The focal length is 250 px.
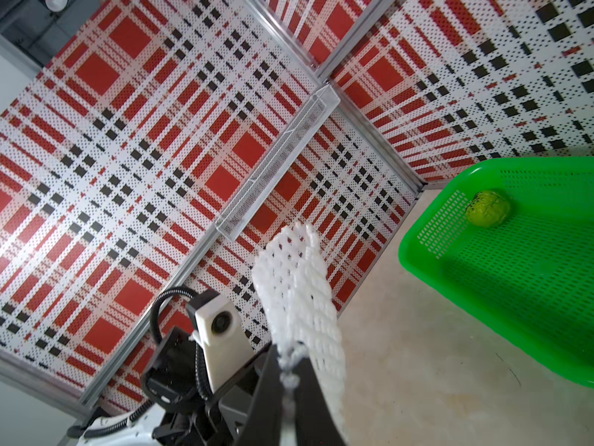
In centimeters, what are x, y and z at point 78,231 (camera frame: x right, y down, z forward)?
(-54.0, 2.0, 58.4)

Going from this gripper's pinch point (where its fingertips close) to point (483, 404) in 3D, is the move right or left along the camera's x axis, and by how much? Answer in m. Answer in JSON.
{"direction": "right", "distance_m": 0.273}

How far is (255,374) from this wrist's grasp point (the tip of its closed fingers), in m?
0.158

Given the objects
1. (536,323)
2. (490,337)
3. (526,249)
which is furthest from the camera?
(526,249)

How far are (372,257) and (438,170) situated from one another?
1.023 ft

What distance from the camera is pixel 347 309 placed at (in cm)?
72.8

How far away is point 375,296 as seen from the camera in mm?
673

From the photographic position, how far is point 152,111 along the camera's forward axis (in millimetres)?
615

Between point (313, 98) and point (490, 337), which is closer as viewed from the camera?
point (490, 337)

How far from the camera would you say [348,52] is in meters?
0.589

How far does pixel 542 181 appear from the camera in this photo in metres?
0.443

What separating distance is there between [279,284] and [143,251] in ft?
2.176

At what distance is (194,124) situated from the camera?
0.651 m

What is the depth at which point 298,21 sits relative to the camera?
0.632m

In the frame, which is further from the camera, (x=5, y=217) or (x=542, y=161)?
(x=5, y=217)

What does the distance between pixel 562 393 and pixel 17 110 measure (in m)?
1.078

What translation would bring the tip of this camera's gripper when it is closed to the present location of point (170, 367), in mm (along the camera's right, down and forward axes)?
(-134, 98, 171)

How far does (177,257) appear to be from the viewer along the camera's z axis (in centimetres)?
66.2

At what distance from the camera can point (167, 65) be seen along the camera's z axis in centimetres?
61.9

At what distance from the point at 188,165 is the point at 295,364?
66.9 centimetres

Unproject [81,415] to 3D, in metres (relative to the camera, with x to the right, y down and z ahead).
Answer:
(-0.535, 0.444, 0.594)

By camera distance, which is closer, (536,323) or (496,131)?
(536,323)

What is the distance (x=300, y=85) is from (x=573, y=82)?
0.560 meters

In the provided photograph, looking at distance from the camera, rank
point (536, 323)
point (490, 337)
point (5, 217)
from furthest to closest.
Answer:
point (5, 217) > point (490, 337) > point (536, 323)

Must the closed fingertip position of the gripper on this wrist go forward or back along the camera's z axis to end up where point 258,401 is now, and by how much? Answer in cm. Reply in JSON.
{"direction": "back", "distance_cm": 2.7}

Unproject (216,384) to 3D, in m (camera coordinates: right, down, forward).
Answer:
(-0.077, 0.144, 0.237)

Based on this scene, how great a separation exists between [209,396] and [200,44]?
2.435ft
